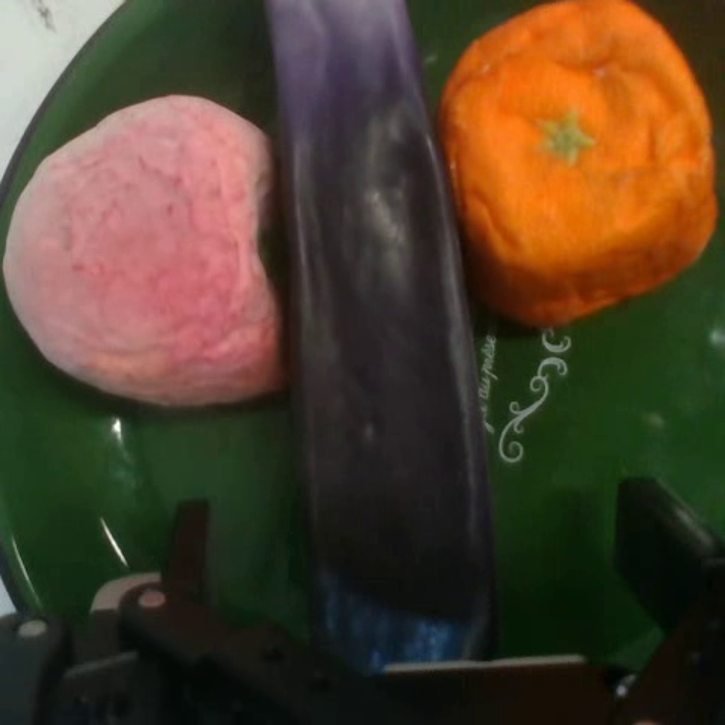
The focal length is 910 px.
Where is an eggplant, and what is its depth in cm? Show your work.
Position in the image: (384, 370)
Endpoints: (292, 338), (470, 323)
Size in the image = √((470 − 292)² + (338 − 323)²) = 179 px
Actual size ≈ 3.6 cm
Depth = focal length × actual size ÷ size in the image = 910 × 3.6 ÷ 179 = 18.3 cm
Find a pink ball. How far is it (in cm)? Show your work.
Position in the image: (139, 287)
Endpoints: (132, 108), (147, 400)
Size in the image = √((147 − 132)² + (400 − 108)²) = 292 px
Actual size ≈ 6.4 cm
Depth = focal length × actual size ÷ size in the image = 910 × 6.4 ÷ 292 = 19.9 cm
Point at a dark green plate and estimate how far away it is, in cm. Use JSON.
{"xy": [612, 396], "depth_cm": 21.6}
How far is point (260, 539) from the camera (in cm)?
23.4
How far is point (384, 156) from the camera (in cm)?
18.4
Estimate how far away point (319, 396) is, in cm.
18.5
